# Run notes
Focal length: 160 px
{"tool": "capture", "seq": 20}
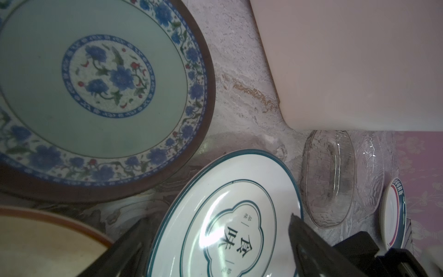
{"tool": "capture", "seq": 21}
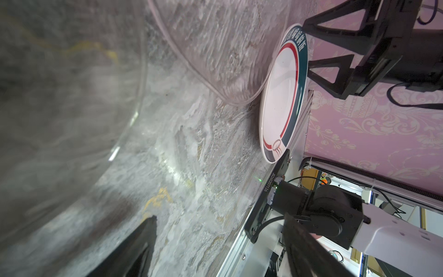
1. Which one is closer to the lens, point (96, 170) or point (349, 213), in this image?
point (96, 170)
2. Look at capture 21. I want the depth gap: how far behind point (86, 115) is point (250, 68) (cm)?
9.5 centimeters
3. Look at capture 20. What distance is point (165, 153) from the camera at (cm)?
12.3 centimeters
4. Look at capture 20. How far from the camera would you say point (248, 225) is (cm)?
16.6 centimeters
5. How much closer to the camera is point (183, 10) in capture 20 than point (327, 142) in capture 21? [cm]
44.2 centimeters
